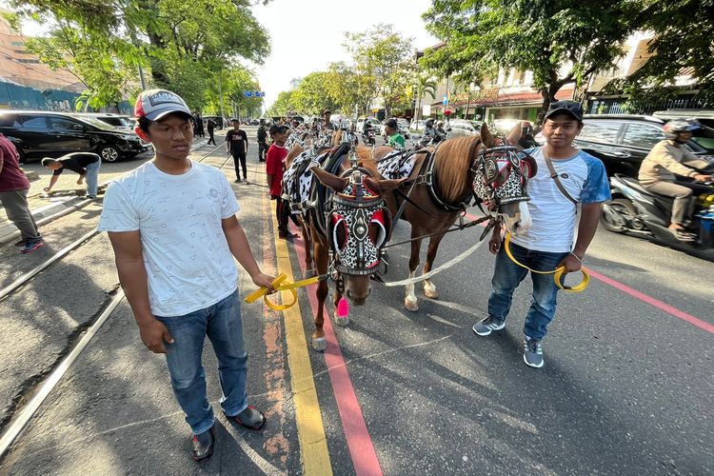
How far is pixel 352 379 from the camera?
2600 mm

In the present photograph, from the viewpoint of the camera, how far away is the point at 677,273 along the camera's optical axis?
4453 mm

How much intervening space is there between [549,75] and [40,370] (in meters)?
17.8

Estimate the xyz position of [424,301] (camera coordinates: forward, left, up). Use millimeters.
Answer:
(3744, -800, -755)

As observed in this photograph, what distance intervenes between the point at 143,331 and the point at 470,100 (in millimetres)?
37142

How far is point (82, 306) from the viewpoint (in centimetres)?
343

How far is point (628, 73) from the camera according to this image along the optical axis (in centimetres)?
1783

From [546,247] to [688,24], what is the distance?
1426cm

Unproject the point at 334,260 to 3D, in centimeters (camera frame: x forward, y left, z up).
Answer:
(208, 15, -15)

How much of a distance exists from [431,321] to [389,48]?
38.8 meters

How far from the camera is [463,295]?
12.7 ft

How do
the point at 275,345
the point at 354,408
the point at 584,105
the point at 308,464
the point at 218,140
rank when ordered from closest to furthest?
the point at 308,464, the point at 354,408, the point at 275,345, the point at 584,105, the point at 218,140

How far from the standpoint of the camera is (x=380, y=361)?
2.81m

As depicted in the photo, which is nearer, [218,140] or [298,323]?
[298,323]

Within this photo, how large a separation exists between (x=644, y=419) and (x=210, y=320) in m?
3.08

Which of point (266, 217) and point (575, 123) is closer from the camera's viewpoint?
point (575, 123)

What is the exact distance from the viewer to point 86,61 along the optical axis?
1222cm

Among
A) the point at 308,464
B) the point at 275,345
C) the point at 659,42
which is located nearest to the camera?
the point at 308,464

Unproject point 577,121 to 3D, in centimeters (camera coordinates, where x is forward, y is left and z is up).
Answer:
(213, -150, 79)

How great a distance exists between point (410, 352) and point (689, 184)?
5.28 m

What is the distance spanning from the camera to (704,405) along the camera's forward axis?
7.77ft

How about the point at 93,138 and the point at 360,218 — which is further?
the point at 93,138

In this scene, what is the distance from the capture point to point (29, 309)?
3.32 m
